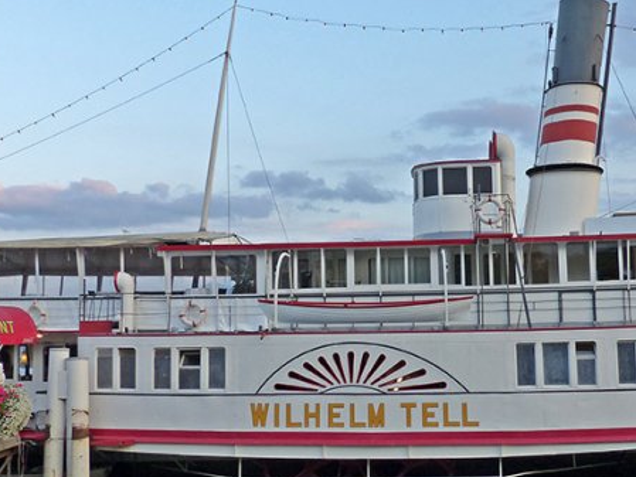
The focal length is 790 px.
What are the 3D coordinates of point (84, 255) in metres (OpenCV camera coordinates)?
(-7.12, 0.54, 24.80)

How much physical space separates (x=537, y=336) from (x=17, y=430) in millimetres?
12514

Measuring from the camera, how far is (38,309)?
77.7ft

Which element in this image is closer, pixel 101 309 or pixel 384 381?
pixel 384 381

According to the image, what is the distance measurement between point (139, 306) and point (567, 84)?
14.1 meters

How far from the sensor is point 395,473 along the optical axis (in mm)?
19611

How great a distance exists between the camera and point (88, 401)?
18.9m

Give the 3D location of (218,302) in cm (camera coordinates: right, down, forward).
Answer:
(-248, 162, 2016)

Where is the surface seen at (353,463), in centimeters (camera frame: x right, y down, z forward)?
(89, 564, 1966)

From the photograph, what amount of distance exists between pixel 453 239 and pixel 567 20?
29.6ft

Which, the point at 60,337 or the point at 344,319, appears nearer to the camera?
the point at 344,319

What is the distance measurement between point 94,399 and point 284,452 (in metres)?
4.84

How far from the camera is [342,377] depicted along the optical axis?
18056 mm

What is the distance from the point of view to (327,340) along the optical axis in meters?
18.2

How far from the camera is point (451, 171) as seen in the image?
2276 cm

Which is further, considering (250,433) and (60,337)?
(60,337)

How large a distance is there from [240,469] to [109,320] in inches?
209

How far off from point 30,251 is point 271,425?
10826 millimetres

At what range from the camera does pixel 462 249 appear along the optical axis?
20266mm

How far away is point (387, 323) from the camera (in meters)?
18.7

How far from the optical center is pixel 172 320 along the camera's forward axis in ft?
69.0
